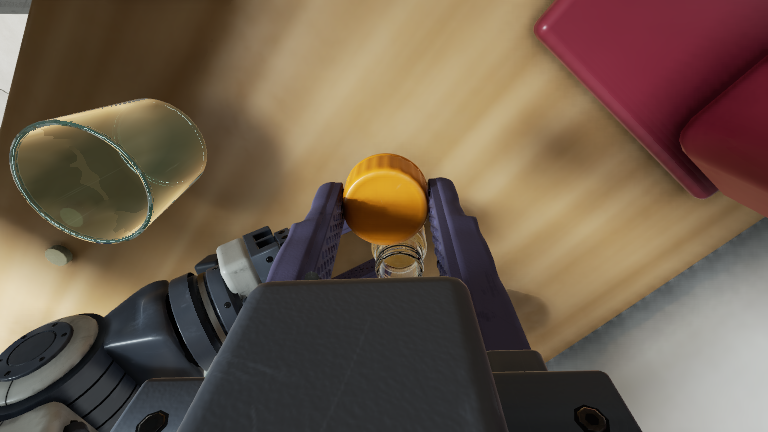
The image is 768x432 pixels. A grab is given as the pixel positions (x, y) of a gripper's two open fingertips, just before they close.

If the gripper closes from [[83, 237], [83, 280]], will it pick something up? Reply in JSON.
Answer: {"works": false, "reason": "misses"}

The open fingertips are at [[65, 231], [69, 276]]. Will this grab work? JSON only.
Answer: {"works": true}

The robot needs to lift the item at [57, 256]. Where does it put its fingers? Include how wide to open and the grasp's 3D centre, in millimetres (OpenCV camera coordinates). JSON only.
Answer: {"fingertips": [[42, 238], [79, 267]], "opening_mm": 43, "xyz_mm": [-335, 39, 372]}

